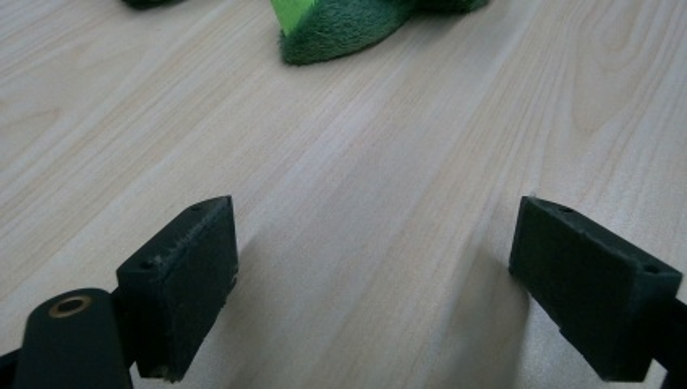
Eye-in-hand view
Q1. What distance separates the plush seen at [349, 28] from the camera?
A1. About 13.4cm.

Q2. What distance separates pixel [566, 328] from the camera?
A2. About 7.2cm.

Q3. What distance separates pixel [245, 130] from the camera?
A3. About 12.7cm.

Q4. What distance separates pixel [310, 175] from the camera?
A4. About 11.8cm.

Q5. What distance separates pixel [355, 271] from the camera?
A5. About 10.3cm.

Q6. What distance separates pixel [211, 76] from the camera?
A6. About 13.9cm.

